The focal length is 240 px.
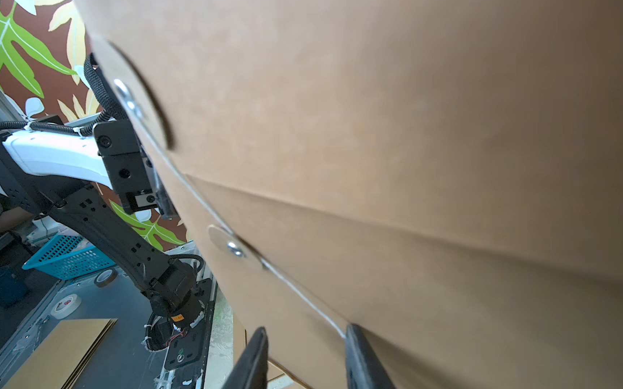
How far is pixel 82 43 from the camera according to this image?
1.710 feet

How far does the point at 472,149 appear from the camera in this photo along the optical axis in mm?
39

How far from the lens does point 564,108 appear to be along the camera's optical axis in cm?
3.3

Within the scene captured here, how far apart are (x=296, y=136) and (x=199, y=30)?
0.093 feet

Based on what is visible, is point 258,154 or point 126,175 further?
point 126,175

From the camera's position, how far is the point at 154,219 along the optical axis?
0.742m

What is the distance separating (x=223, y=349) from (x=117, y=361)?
24.4 cm

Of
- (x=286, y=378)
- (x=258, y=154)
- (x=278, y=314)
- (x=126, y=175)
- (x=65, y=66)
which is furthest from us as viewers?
(x=65, y=66)

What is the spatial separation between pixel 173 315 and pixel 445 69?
1.989ft

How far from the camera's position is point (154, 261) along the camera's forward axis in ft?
1.487

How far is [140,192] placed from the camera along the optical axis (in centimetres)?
18.4

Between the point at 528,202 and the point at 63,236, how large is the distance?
48.49 inches

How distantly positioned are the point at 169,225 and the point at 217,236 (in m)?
0.773

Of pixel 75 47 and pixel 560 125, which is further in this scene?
pixel 75 47

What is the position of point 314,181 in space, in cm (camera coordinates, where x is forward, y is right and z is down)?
(5.5, 0.1, -0.3)

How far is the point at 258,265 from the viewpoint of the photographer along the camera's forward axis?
0.105 meters

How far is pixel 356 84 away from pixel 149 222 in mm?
872

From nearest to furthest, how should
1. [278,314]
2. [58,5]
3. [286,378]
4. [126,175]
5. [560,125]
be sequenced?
[560,125] → [278,314] → [126,175] → [286,378] → [58,5]

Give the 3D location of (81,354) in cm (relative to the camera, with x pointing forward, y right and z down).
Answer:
(51.9, -51.0, 33.1)

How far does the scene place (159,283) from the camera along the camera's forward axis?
0.450m

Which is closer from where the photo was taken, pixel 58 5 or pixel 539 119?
pixel 539 119

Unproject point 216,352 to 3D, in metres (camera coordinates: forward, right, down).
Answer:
(0.478, -0.192, 0.296)

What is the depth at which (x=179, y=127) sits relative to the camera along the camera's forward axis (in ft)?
0.230
